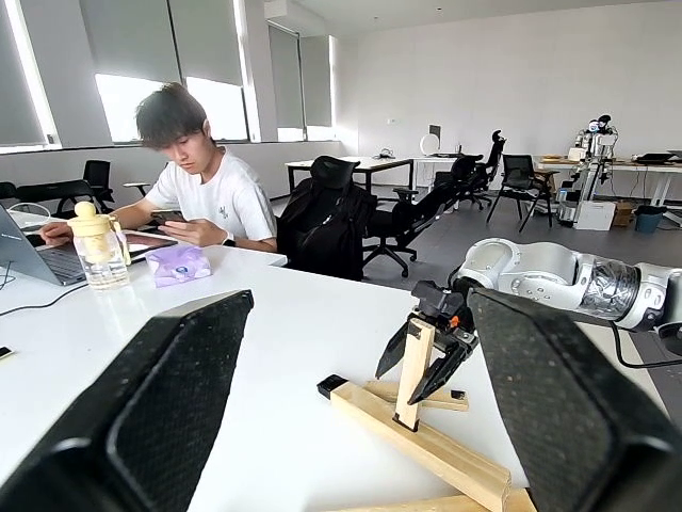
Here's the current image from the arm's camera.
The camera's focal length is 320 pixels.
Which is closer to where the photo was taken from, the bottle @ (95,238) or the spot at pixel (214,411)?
The spot at pixel (214,411).
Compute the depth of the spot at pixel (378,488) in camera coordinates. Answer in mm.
About 314 millimeters.
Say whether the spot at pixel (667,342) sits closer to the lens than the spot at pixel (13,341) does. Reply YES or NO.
YES.
